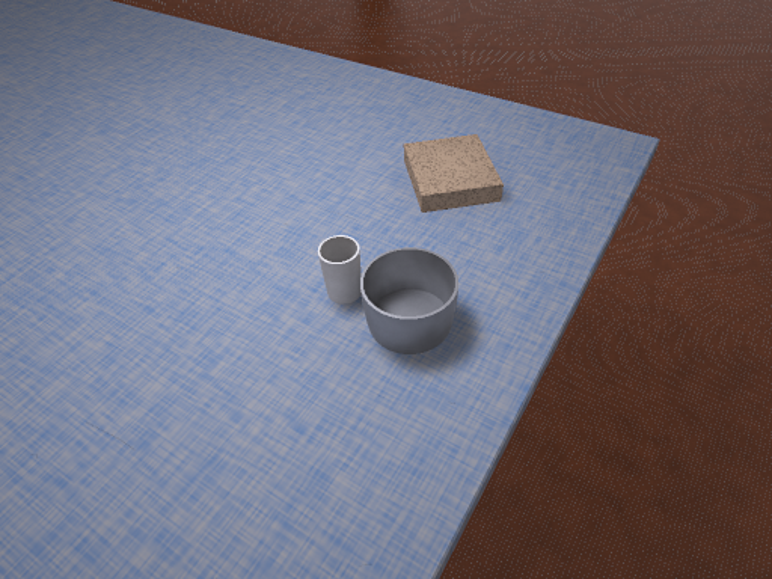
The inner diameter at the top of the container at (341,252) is 0.04 m.
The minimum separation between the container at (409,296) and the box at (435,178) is 0.12 m.
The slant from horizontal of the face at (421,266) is 88°.
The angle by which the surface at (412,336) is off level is 86°.
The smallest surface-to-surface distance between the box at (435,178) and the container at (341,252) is 0.13 m.
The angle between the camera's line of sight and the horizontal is 47°.
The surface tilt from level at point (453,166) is 0°.
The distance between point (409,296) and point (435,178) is 0.17 m.
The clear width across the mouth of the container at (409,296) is 0.08 m.
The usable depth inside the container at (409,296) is 0.05 m.
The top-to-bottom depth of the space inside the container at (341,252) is 0.06 m.
